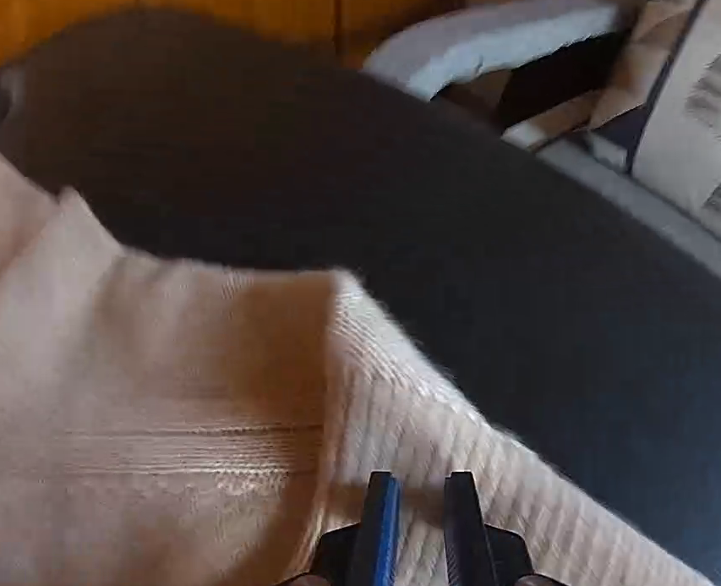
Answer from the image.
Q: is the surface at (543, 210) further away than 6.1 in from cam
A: Yep.
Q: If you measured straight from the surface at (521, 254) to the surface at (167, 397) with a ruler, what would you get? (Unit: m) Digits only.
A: 0.143
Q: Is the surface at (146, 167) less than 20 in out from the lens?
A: Yep.
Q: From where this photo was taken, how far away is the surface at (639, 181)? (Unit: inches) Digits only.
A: 21.4
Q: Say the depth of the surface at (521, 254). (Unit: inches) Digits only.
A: 8.0
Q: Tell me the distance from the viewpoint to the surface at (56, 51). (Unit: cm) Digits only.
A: 42.7
